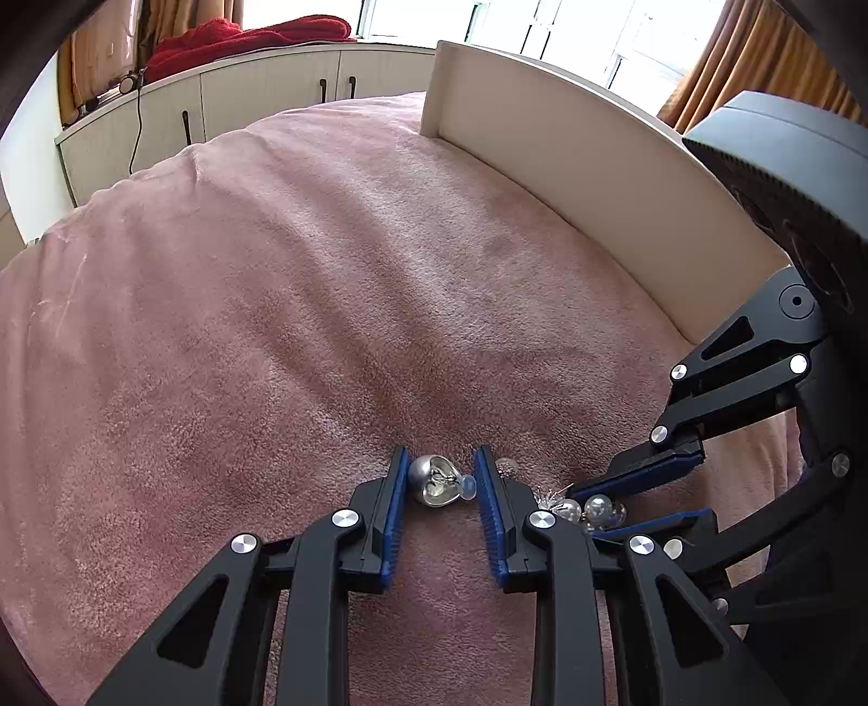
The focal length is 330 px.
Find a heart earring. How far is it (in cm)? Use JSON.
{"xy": [434, 481], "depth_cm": 10.5}
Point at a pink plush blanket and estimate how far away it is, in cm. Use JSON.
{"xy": [304, 303], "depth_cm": 13.2}
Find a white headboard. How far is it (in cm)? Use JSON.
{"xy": [569, 163], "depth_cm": 17.7}
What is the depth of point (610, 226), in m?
0.185
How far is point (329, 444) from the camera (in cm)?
10.8
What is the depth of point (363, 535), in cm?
7.4
